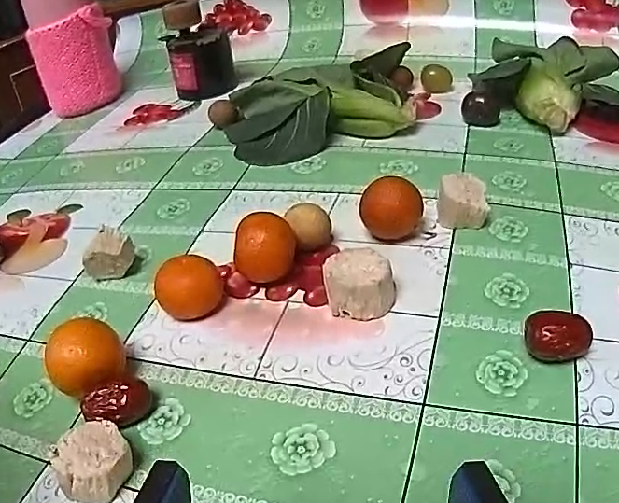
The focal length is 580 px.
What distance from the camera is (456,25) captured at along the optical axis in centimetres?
53.3

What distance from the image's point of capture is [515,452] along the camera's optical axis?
18.1cm

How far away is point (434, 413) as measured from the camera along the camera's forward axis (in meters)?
0.20

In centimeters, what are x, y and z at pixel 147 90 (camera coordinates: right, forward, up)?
(-16.4, 55.9, 16.9)

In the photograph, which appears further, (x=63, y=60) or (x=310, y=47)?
(x=310, y=47)

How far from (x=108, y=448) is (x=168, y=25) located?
15.86 inches

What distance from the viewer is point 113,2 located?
4.305ft

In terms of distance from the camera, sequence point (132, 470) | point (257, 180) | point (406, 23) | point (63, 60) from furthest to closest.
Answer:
1. point (406, 23)
2. point (63, 60)
3. point (257, 180)
4. point (132, 470)

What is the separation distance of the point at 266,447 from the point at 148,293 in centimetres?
11.7

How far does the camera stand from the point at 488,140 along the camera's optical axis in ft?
1.22

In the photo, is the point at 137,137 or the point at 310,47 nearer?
the point at 137,137

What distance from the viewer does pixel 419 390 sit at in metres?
0.21

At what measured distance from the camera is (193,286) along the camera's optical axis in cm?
24.8

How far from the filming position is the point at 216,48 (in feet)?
1.59

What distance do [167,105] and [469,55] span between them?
28.5 centimetres

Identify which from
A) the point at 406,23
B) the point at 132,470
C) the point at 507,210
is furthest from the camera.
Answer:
the point at 406,23

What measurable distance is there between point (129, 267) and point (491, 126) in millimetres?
263

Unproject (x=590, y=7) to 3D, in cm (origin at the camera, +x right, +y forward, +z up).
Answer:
(27.0, 48.0, 24.7)

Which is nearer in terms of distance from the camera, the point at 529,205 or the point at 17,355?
the point at 17,355

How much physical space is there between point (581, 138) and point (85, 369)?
34.2cm

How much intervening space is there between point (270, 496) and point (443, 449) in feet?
0.20

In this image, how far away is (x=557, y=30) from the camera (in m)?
0.50

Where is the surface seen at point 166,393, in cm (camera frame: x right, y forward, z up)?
(-5.8, 22.4, -5.7)
